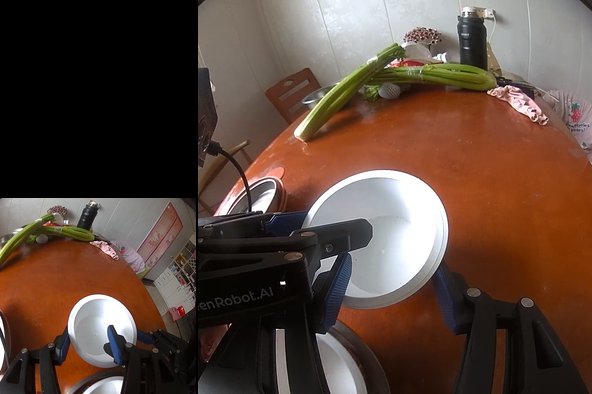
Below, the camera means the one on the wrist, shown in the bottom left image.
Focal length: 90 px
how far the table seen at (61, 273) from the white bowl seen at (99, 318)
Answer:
0.19 metres
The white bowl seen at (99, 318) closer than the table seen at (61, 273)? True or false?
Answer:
true
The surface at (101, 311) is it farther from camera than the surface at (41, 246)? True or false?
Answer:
false
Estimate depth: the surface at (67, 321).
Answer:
0.18 metres
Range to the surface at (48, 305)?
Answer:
0.19 metres
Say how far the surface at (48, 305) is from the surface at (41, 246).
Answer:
0.32 metres
